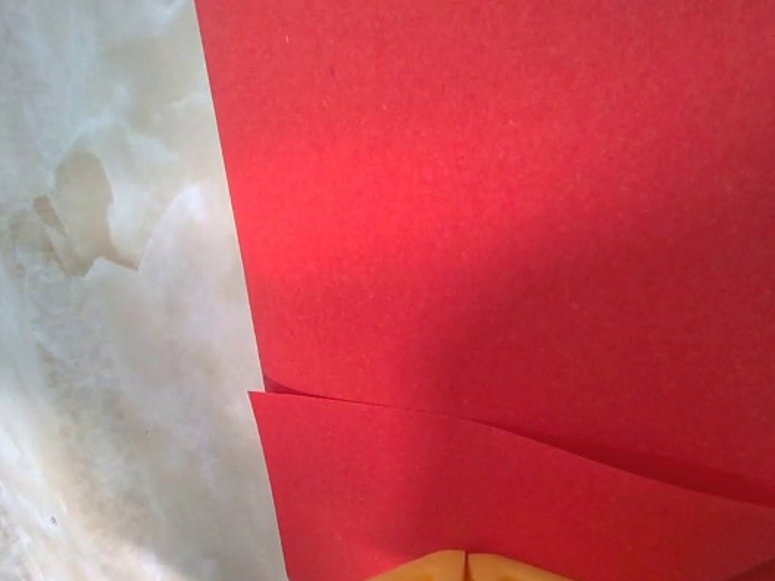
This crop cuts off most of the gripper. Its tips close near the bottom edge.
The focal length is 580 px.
Prompt: by how far is the red paper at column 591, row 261 above or below the gripper axis in the wrist cam image
Response: up 54 mm

Prompt: Need the left-right offset of the red paper wrt the fingertips.
Response: right 13 mm

Prompt: Checking: how far is the red paper from my camera right now?
Response: 66 mm

